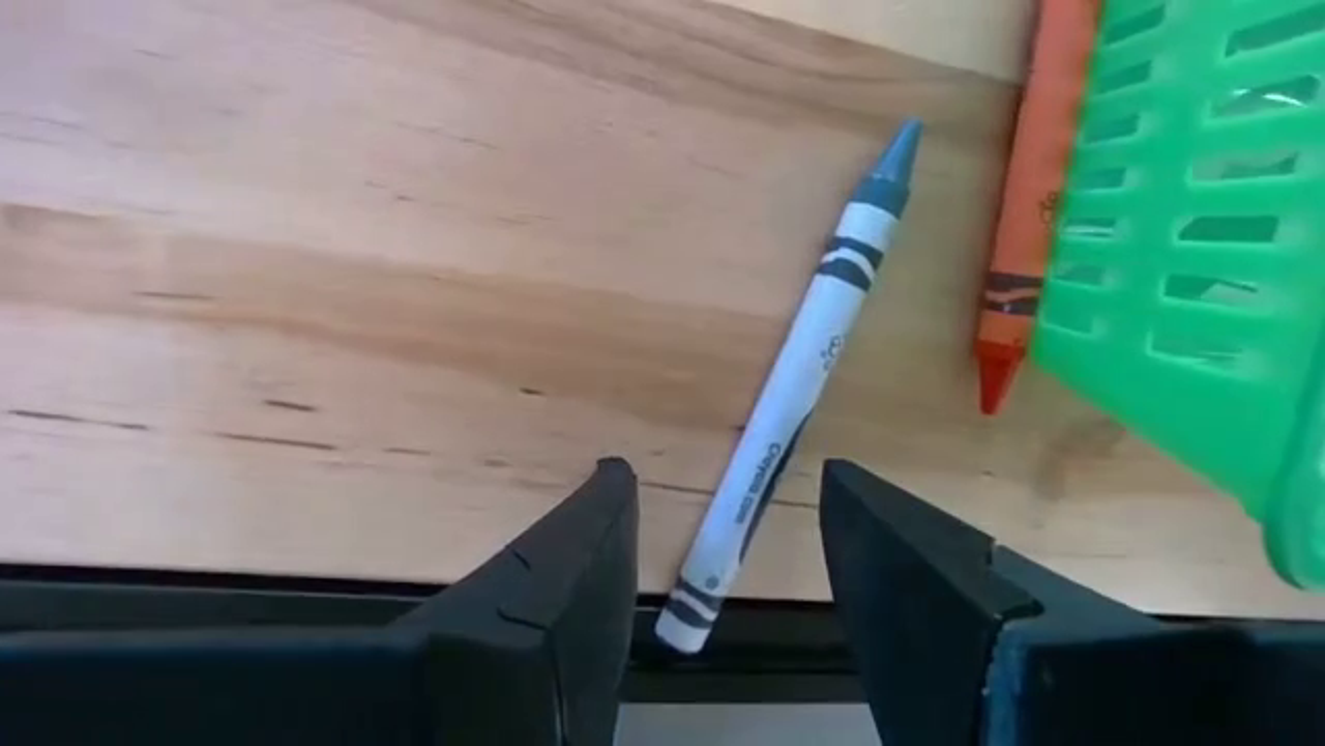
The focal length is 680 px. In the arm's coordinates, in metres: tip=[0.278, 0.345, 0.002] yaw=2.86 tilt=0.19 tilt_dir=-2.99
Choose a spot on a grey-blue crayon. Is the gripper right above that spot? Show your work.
Grey-blue crayon: at (798, 405)
Spot straight below the gripper: (735, 482)
Error right in the image ~ 0.010 m
Error up in the image ~ 0.013 m
Image right, in the arm's axes = (cos(yaw), sin(yaw)) = (cos(2.86), sin(2.86)) = (-0.961, 0.278)
Image up, in the arm's axes = (-sin(yaw), cos(yaw)) = (-0.278, -0.961)
Move = error right * image right + error up * image up = 0.010 * (-0.961, 0.278) + 0.013 * (-0.278, -0.961) = (-0.013, -0.010) m
Goal = tip + move = (0.278, 0.345) + (-0.013, -0.010) = (0.265, 0.335) m
Length of the move = sqrt((-0.013)**2 + (-0.010)**2) = 0.016 m
Lined up (within 0.02 m)? 0.016 < 0.02, so yes
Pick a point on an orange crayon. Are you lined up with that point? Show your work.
Orange crayon: at (1029, 189)
Spot straight below the gripper: (735, 482)
Error right in the image ~ 0.047 m
Error up in the image ~ 0.047 m
Image right, in the arm's axes = (cos(yaw), sin(yaw)) = (cos(2.86), sin(2.86)) = (-0.961, 0.278)
Image up, in the arm's axes = (-sin(yaw), cos(yaw)) = (-0.278, -0.961)
Move = error right * image right + error up * image up = 0.047 * (-0.961, 0.278) + 0.047 * (-0.278, -0.961) = (-0.058, -0.032) m
Goal = tip + move = (0.278, 0.345) + (-0.058, -0.032) = (0.220, 0.313) m
Length of the move = sqrt((-0.058)**2 + (-0.032)**2) = 0.066 m
Lined up (within 0.02 m)? 0.066 >= 0.02, so no
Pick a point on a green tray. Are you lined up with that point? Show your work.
Green tray: at (1212, 268)
Spot straight below the gripper: (735, 482)
Error right in the image ~ 0.049 m
Error up in the image ~ 0.038 m
Image right, in the arm's axes = (cos(yaw), sin(yaw)) = (cos(2.86), sin(2.86)) = (-0.961, 0.278)
Image up, in the arm's axes = (-sin(yaw), cos(yaw)) = (-0.278, -0.961)
Move = error right * image right + error up * image up = 0.049 * (-0.961, 0.278) + 0.038 * (-0.278, -0.961) = (-0.058, -0.023) m
Goal = tip + move = (0.278, 0.345) + (-0.058, -0.023) = (0.220, 0.322) m
Length of the move = sqrt((-0.058)**2 + (-0.023)**2) = 0.062 m
Lined up (within 0.02 m)? 0.062 >= 0.02, so no
